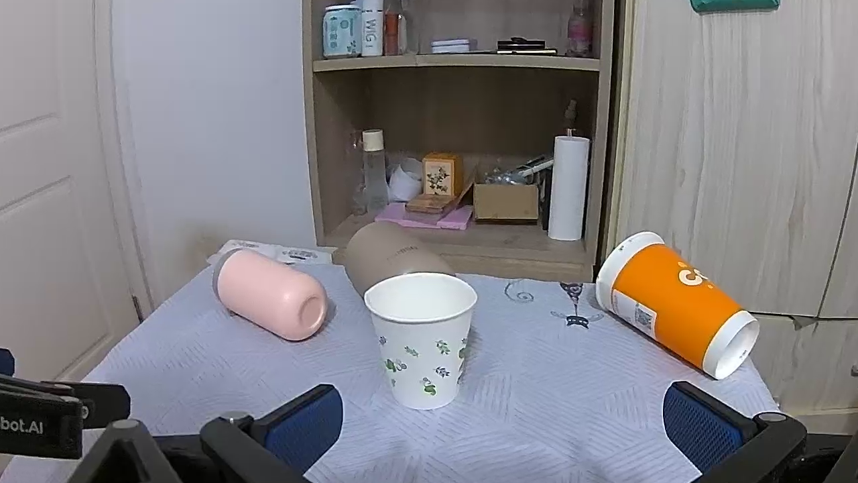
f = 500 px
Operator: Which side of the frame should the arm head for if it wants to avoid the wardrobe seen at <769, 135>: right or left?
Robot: Left.
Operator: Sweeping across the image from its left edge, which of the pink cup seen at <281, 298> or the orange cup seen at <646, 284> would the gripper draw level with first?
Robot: The pink cup.
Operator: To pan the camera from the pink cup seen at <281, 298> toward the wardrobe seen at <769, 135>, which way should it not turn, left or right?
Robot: Left.
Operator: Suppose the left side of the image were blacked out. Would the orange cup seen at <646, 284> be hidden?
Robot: No.
